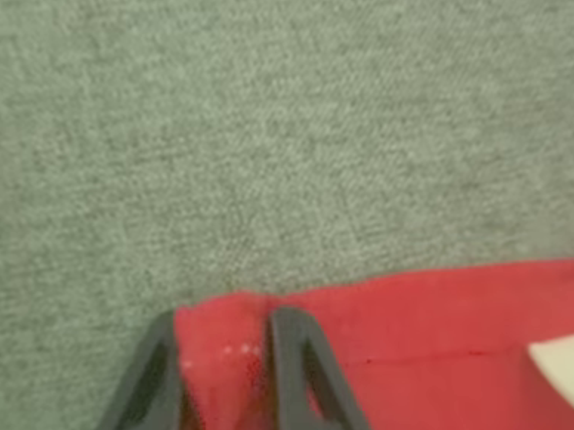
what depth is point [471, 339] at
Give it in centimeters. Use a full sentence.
Relative to the camera, point [471, 339] sits at a depth of 10.7 cm.

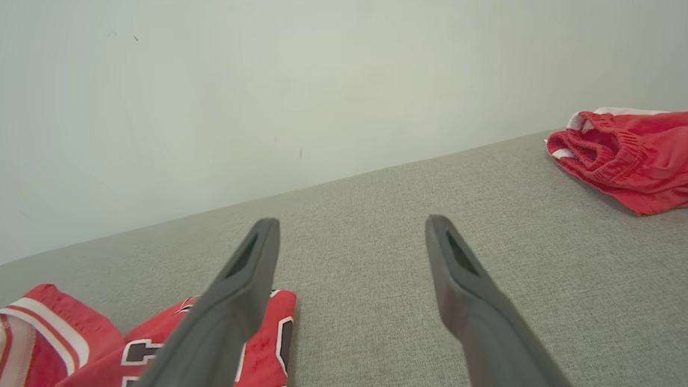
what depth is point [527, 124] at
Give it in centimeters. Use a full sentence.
Relative to the camera, point [527, 124] sits at a depth of 60.3 cm.

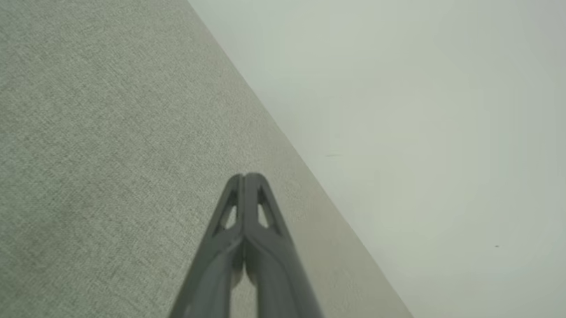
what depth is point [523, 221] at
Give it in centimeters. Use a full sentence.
Relative to the camera, point [523, 221] sits at a depth of 76.4 cm.

